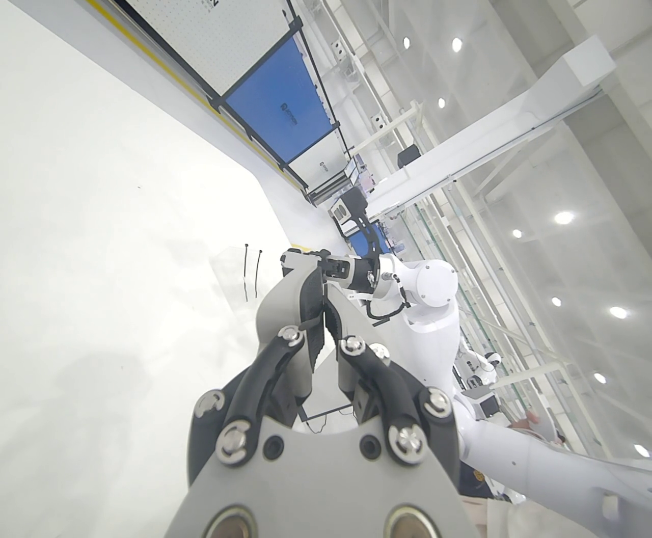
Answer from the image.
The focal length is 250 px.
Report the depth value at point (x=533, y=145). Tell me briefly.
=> The camera is separated from point (x=533, y=145) by 262.0 centimetres.
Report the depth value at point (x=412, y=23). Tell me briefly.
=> The camera is separated from point (x=412, y=23) by 321.4 centimetres.
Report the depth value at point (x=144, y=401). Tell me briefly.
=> The camera is separated from point (x=144, y=401) by 21.0 centimetres.
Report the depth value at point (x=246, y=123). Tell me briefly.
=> The camera is separated from point (x=246, y=123) by 232.4 centimetres.
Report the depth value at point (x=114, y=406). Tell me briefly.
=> The camera is separated from point (x=114, y=406) by 18.9 centimetres.
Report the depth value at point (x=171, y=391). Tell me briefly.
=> The camera is separated from point (x=171, y=391) by 23.5 centimetres.
